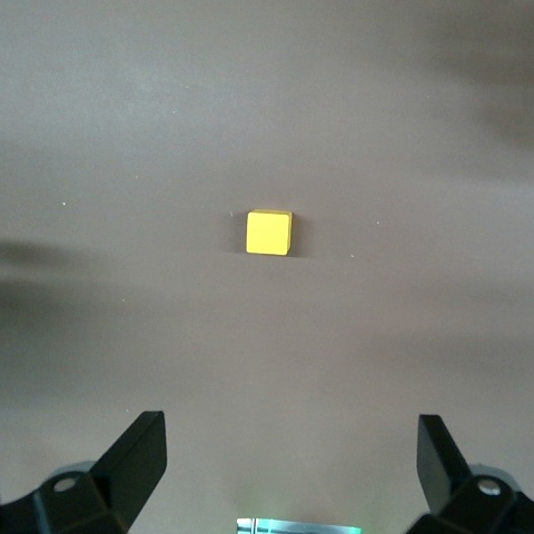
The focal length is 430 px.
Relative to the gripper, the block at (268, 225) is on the left.
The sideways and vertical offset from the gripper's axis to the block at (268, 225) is 5 centimetres to the left and 7 centimetres up.
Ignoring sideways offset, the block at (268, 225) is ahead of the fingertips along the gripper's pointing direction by 36 centimetres.
